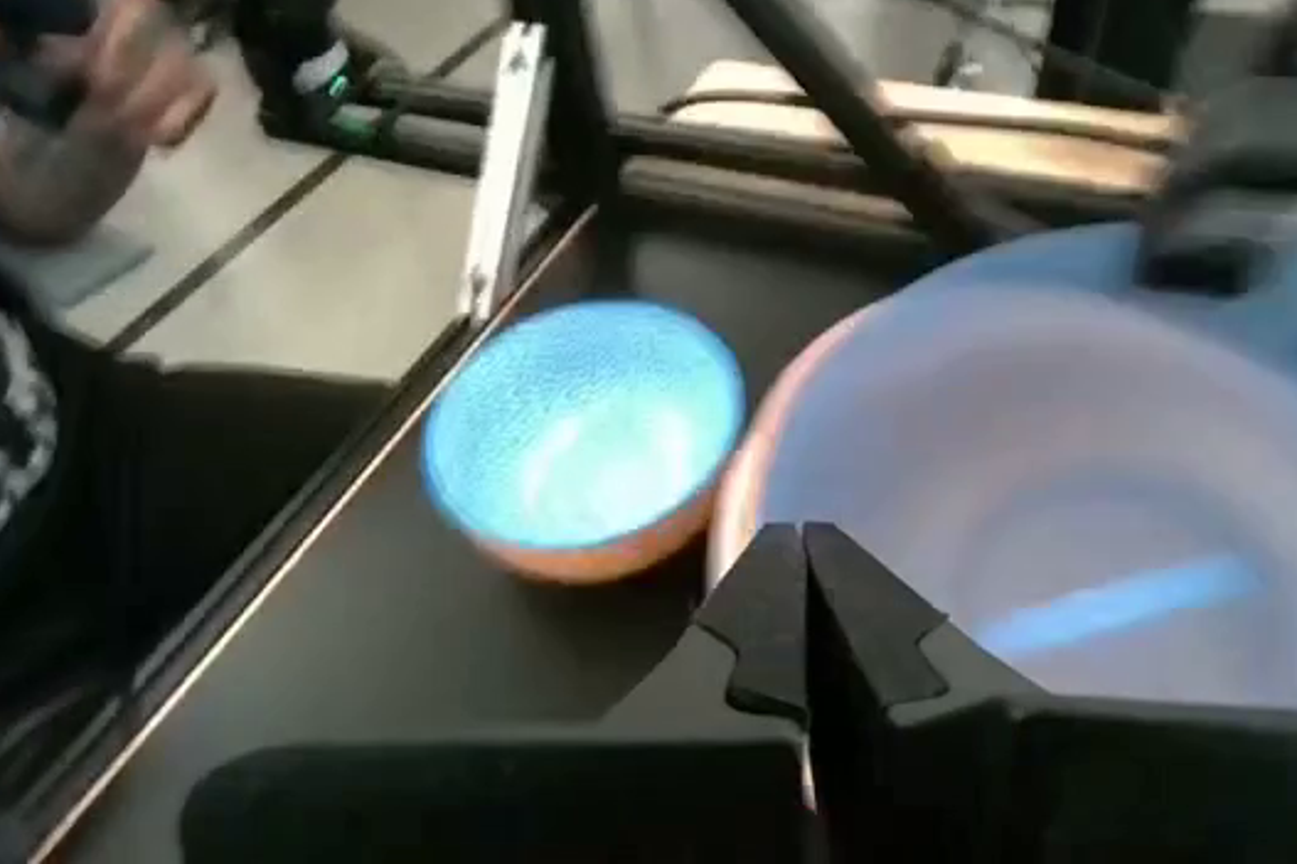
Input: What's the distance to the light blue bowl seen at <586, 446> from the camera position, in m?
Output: 0.347 meters
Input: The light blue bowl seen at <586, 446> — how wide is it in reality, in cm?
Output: 12.4 centimeters
